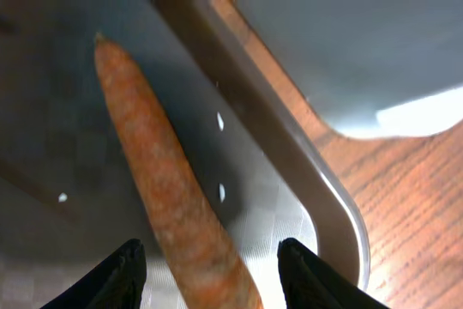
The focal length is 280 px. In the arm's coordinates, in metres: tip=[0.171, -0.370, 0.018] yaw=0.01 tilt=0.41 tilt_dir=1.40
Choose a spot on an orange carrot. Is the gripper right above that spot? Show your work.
Orange carrot: pixel (165, 179)
Spot straight below the gripper: (206, 253)
Offset right in the picture ≈ -0.015 m
Offset up in the picture ≈ 0.025 m
Picture right, in the arm's axes = (cos(yaw), sin(yaw)) = (cos(0.01), sin(0.01)) = (1.000, 0.010)
Picture up, in the arm's axes = (-sin(yaw), cos(yaw)) = (-0.010, 1.000)
Move = offset right * picture right + offset up * picture up = -0.015 * (1.000, 0.010) + 0.025 * (-0.010, 1.000) = (-0.015, 0.025) m
New position = tip + move = (0.171, -0.370) + (-0.015, 0.025) = (0.156, -0.345) m
Length of the move = sqrt((-0.015)^2 + 0.025^2) = 0.029 m
Lined up (within 0.02 m)? 0.029 >= 0.02, so no
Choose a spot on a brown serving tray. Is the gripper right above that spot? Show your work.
Brown serving tray: pixel (293, 179)
Spot straight below the gripper: (206, 253)
Offset right in the picture ≈ 0.038 m
Offset up in the picture ≈ 0.023 m
Picture right, in the arm's axes = (cos(yaw), sin(yaw)) = (cos(0.01), sin(0.01)) = (1.000, 0.010)
Picture up, in the arm's axes = (-sin(yaw), cos(yaw)) = (-0.010, 1.000)
Move = offset right * picture right + offset up * picture up = 0.038 * (1.000, 0.010) + 0.023 * (-0.010, 1.000) = (0.038, 0.023) m
New position = tip + move = (0.171, -0.370) + (0.038, 0.023) = (0.209, -0.347) m
Length of the move = sqrt(0.038^2 + 0.023^2) = 0.044 m
Lined up (within 0.02 m)? 0.044 >= 0.02, so no
